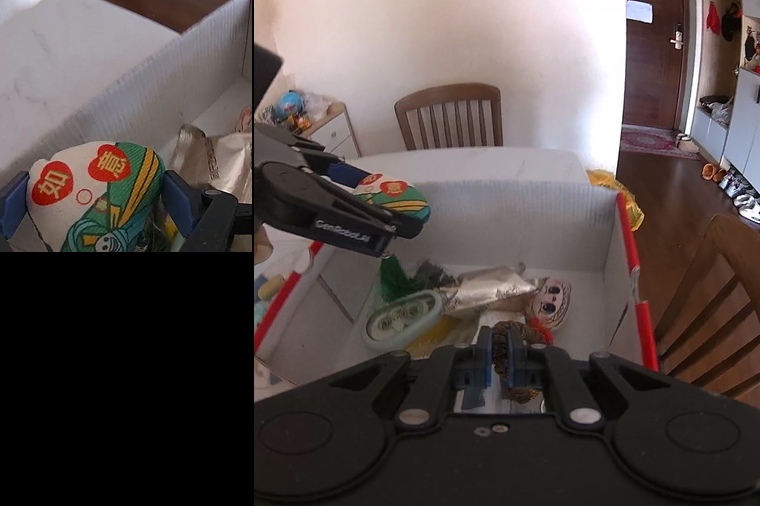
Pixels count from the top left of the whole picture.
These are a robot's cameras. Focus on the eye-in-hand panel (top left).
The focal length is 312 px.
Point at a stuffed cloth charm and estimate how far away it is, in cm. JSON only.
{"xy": [100, 200], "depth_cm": 12.4}
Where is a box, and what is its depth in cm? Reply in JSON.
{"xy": [142, 92], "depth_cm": 22.1}
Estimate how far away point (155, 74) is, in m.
0.22
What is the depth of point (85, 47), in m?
0.40
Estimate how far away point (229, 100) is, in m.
0.30
